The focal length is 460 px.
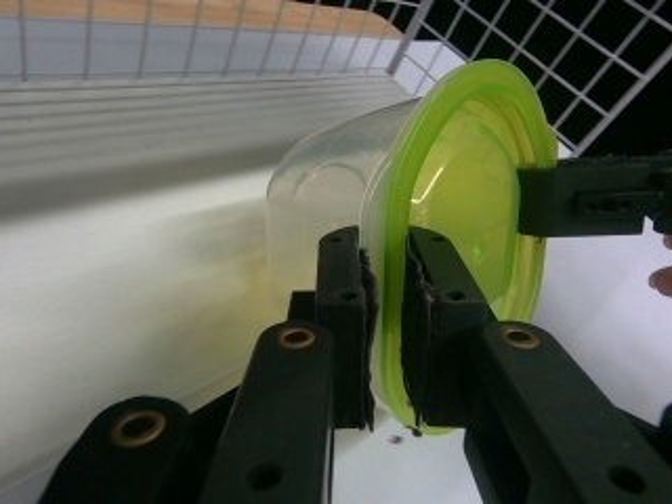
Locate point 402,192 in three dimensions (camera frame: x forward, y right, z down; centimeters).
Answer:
(10.4, 1.5, -1.4)

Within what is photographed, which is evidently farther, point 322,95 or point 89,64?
point 322,95

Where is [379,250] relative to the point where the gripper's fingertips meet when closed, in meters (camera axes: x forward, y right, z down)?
(-0.007, 0.000, -0.008)

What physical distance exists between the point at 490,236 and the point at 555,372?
10.6 cm

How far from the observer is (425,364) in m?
0.081

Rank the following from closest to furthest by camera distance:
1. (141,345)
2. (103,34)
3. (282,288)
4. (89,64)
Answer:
(141,345) < (282,288) < (89,64) < (103,34)

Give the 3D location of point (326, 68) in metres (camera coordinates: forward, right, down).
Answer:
(0.325, -0.007, -0.131)

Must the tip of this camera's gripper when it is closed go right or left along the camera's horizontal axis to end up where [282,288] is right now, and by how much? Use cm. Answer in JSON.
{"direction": "left", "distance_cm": 3.0}

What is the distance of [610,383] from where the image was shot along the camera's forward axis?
10.00 inches

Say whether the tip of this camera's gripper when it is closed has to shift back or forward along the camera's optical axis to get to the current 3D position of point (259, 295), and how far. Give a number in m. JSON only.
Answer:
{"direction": "forward", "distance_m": 0.063}

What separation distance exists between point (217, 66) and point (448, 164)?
187 mm

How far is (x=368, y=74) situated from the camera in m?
0.348

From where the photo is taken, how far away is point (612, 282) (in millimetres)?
329

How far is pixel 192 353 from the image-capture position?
15.1 centimetres

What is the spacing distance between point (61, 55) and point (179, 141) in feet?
0.247

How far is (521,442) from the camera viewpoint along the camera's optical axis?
57mm

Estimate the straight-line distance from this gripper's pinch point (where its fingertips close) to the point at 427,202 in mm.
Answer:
55

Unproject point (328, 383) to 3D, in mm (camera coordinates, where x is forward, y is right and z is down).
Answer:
(62, -1, 18)

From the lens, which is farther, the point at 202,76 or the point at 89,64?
the point at 202,76

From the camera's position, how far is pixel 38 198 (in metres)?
0.163

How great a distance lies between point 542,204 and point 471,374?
0.325 feet

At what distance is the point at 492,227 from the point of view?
0.164 m

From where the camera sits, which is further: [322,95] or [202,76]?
[322,95]

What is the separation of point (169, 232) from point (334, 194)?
74 mm

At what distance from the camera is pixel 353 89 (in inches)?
12.65

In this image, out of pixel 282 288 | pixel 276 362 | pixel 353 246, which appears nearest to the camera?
pixel 276 362

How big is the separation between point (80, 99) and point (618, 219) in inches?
8.75
